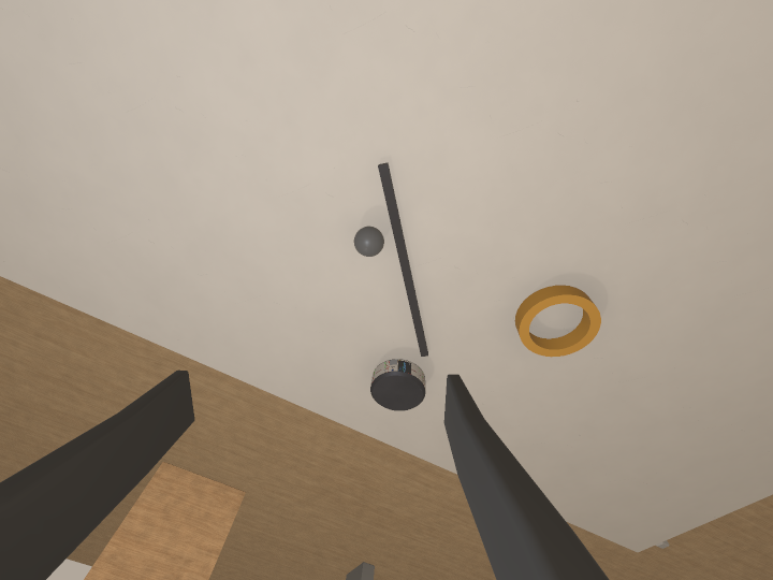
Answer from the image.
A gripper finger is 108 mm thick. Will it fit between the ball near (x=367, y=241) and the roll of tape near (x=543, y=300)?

Yes.

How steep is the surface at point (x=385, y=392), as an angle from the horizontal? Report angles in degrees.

0°.

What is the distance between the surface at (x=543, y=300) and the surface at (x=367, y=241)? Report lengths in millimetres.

234 mm.

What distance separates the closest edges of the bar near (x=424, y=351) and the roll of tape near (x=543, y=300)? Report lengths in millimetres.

128 mm.

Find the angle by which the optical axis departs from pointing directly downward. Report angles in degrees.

31°.

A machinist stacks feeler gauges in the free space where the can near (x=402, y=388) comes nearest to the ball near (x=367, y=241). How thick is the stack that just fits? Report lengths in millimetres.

185 mm.

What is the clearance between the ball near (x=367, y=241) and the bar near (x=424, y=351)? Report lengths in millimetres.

13 mm.

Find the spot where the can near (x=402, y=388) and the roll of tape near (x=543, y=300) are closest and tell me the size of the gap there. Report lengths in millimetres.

155 mm.

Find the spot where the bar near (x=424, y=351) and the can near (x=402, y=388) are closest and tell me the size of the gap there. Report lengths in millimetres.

20 mm.

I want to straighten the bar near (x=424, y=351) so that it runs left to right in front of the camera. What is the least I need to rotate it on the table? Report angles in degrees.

77°.

